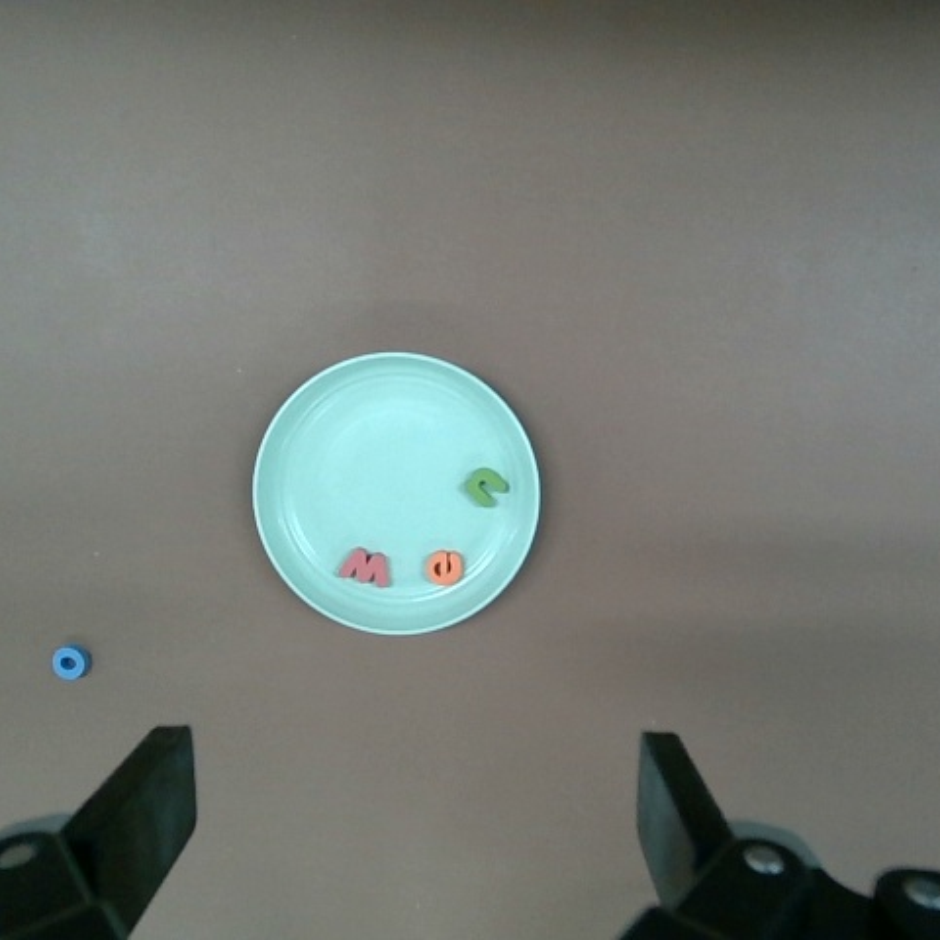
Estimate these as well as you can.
(1) What offset, measured in the gripper's frame, separates the fingertips from the blue plate located at x=371, y=455?
Solution: 5.8 cm left / 2.8 cm up / 38.1 cm forward.
